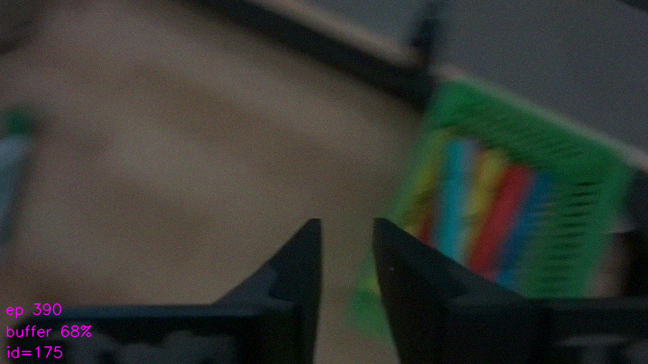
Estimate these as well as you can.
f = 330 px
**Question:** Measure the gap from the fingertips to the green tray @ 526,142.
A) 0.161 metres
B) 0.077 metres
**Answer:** A

